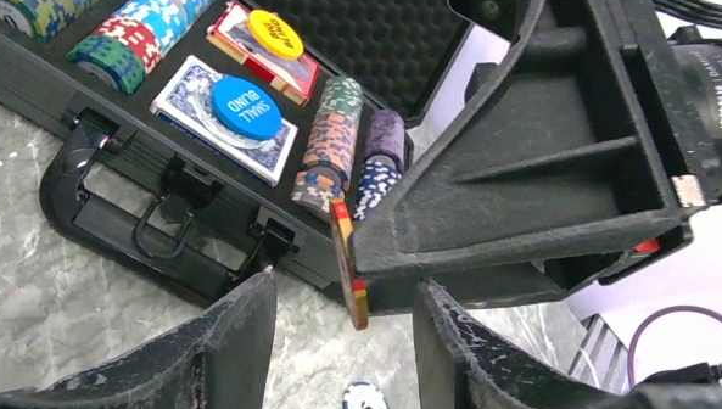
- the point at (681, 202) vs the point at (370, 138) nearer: The point at (681, 202).
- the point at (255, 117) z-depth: 13.5 inches.
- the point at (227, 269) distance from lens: 12.7 inches.
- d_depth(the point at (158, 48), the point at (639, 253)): 7.4 inches.
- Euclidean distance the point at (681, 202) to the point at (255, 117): 10.4 inches.
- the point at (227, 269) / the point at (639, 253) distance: 9.3 inches.
